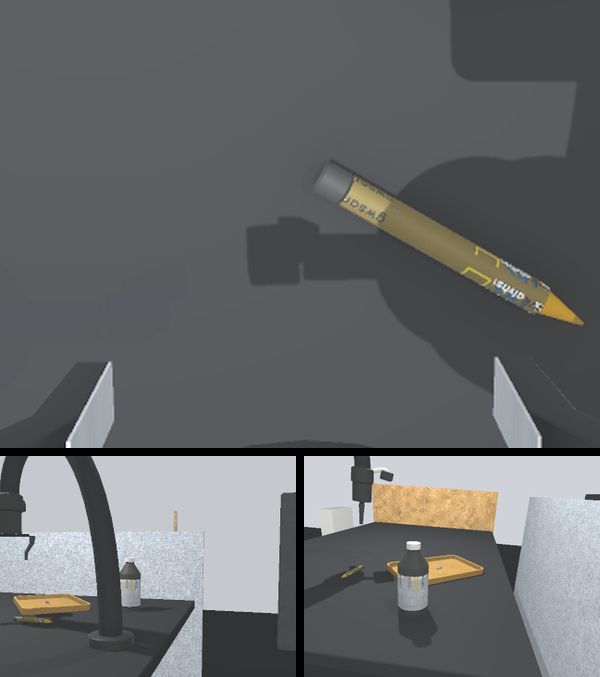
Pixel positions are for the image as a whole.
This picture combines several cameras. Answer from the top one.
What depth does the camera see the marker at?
302 millimetres
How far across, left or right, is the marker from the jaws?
49 millimetres to the right
